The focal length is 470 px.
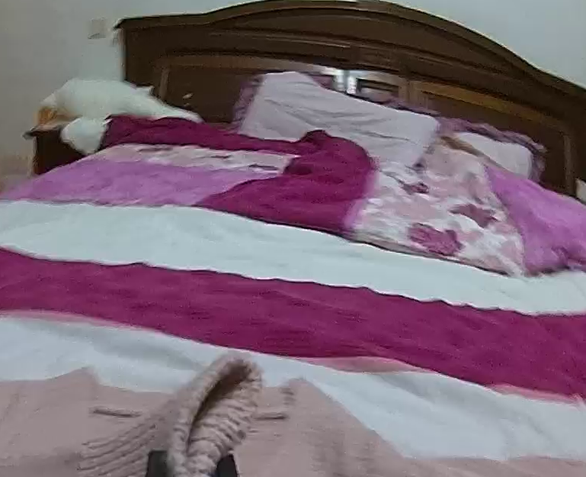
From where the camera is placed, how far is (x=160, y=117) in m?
1.619

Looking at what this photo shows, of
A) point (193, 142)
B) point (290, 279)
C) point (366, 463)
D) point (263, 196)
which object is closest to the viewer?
point (366, 463)

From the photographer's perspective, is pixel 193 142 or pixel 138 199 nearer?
pixel 138 199

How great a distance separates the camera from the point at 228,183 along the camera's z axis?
1.003 metres

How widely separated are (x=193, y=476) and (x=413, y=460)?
19.2 cm

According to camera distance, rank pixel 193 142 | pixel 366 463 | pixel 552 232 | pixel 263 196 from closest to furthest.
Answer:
1. pixel 366 463
2. pixel 552 232
3. pixel 263 196
4. pixel 193 142

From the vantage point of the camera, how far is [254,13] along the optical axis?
1693 millimetres

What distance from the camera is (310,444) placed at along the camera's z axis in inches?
10.68

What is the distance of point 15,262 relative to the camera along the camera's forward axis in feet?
1.698

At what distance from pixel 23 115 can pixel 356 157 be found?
1632mm

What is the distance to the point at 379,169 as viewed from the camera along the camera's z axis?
111.9 centimetres

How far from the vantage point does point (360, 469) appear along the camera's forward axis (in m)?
0.244

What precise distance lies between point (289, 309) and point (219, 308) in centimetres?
7.2

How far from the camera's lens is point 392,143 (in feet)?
4.994

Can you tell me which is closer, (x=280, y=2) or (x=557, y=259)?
(x=557, y=259)

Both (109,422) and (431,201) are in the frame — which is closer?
(109,422)

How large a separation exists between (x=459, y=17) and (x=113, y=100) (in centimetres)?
140.4

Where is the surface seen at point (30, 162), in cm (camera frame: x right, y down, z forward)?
(-122.1, -42.1, 197.9)

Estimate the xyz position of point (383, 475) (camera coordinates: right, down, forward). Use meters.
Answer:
(0.057, 0.128, 0.236)

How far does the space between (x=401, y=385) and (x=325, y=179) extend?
616mm

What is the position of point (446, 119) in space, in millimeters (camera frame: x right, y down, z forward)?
(572, -451, 1617)

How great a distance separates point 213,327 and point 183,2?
1.749 meters

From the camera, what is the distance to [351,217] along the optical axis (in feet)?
2.423
